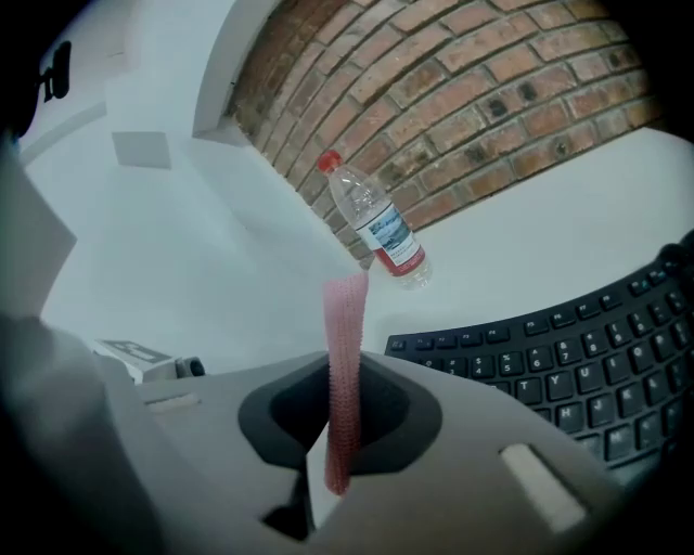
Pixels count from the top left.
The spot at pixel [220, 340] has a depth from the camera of 327 mm.
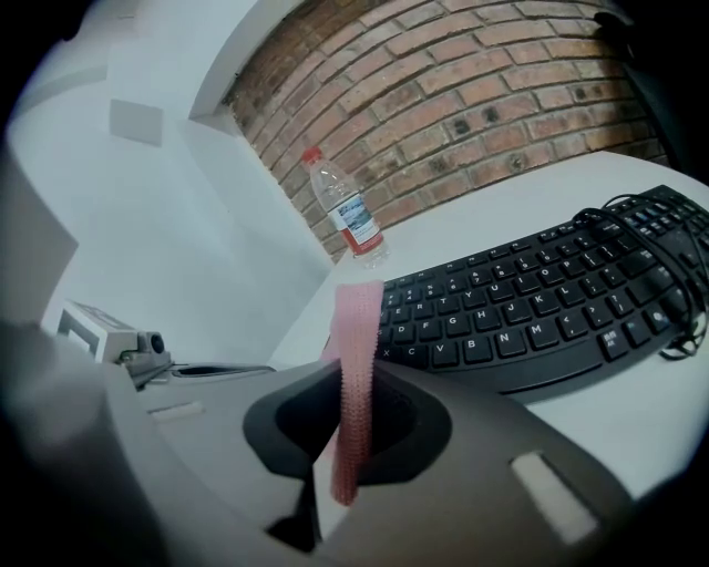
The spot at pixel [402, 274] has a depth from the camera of 237 mm.
